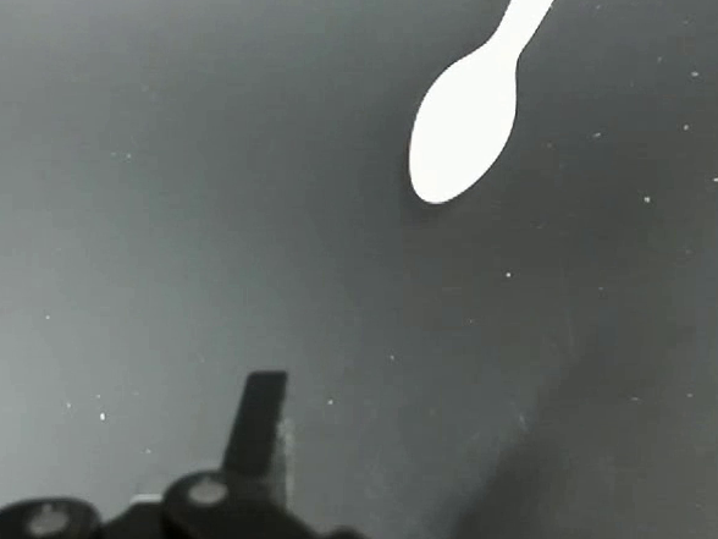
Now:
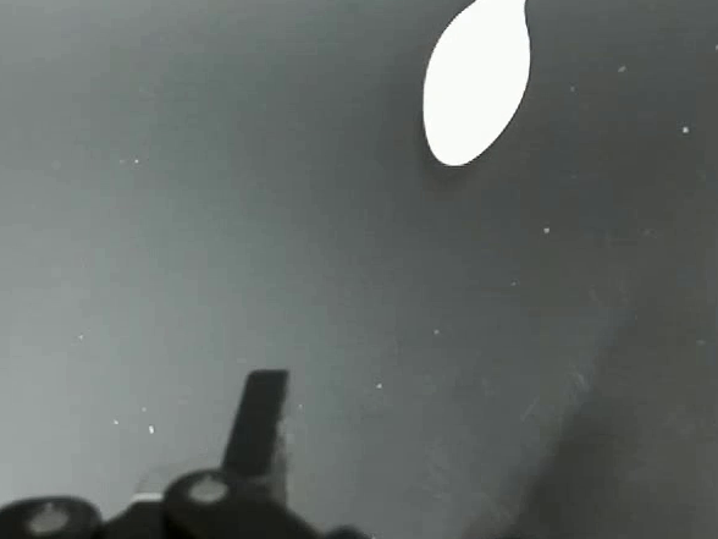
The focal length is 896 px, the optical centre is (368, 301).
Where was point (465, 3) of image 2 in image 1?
[461, 54]
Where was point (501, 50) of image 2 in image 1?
[489, 104]
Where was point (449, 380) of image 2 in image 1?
[399, 405]
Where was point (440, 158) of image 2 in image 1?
[420, 194]
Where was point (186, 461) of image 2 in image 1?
[133, 455]
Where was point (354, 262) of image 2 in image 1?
[324, 282]
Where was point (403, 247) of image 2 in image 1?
[372, 274]
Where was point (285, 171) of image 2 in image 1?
[270, 188]
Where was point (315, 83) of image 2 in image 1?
[310, 109]
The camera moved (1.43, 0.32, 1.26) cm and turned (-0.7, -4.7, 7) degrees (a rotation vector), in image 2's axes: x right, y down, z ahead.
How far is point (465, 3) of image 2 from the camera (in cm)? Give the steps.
Match in image 1: (461, 54)
Lens distortion: small
Corrected for the turn = (461, 54) rotated by (0.7, 4.7, -7) degrees = (504, 25)
Parallax in x = 504 - 465 = 39 px
Pixels from centre = 504 - 368 = 136 px
Depth = (focal length * move right - pixels from centre * move ahead) / parallax = (896 * 1.43 - 136 * 1.26) / 39 = (1281.28 - 171.36) / 39 = 1109.92 / 39 = 28.5 cm
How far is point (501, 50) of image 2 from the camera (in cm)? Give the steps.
Match in image 1: (489, 104)
Lens distortion: small
Corrected for the turn = (489, 104) rotated by (0.7, 4.7, -7) degrees = (539, 72)
Parallax in x = 539 - 501 = 38 px
Pixels from centre = 539 - 368 = 171 px
Depth = (focal length * move right - pixels from centre * move ahead) / parallax = (896 * 1.43 - 171 * 1.26) / 38 = (1281.28 - 215.46) / 38 = 1065.82 / 38 = 28.0 cm
